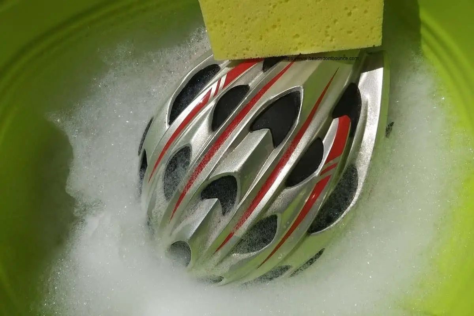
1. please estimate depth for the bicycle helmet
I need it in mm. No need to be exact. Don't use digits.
Four hundred sixteen millimetres
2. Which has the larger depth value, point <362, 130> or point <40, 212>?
Point <40, 212>
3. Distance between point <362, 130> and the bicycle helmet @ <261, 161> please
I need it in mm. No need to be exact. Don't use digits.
Eighty-seven millimetres
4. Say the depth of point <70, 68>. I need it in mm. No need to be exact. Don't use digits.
Five hundred twenty millimetres
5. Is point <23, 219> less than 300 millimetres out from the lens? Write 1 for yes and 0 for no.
0
